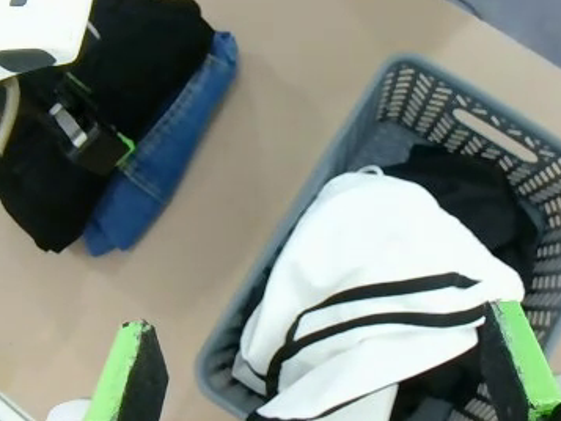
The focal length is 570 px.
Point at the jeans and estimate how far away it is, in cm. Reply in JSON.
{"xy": [145, 186], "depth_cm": 47.7}
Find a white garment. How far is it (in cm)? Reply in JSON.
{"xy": [371, 230], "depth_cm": 39.8}
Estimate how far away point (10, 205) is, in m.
0.418
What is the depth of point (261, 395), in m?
0.433
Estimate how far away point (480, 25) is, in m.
0.595
